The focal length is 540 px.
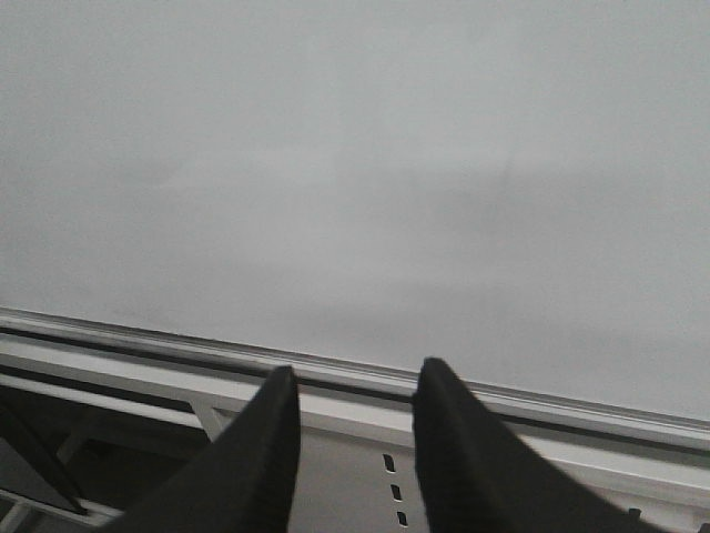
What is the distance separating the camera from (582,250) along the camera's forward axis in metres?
0.24

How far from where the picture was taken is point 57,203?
0.32 meters

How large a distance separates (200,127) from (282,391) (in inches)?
7.32

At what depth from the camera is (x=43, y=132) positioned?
285 millimetres

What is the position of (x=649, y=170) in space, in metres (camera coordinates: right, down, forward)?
(0.109, -0.032, 0.206)

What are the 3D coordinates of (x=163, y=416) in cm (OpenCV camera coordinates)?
(-16.1, 13.3, 45.1)

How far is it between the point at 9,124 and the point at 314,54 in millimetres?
183

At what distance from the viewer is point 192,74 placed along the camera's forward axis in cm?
23.6

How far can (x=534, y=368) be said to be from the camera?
0.961ft

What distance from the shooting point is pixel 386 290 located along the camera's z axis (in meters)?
0.28

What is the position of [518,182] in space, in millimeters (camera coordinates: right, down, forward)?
(66, -30, 225)

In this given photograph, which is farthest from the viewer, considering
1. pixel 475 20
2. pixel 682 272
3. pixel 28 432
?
pixel 28 432

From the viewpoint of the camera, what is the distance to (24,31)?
24.8 centimetres

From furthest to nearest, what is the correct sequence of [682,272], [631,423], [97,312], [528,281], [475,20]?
[97,312]
[631,423]
[528,281]
[682,272]
[475,20]

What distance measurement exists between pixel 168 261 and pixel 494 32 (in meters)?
0.22

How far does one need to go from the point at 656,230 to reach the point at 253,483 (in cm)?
20.5

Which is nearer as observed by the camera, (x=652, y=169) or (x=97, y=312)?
(x=652, y=169)

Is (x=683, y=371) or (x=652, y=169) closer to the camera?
(x=652, y=169)

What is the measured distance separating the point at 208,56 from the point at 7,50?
0.11 metres

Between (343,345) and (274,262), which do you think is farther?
(343,345)

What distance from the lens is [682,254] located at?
0.22 m

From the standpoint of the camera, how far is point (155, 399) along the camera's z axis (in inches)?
17.54

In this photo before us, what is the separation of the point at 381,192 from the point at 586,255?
0.308ft
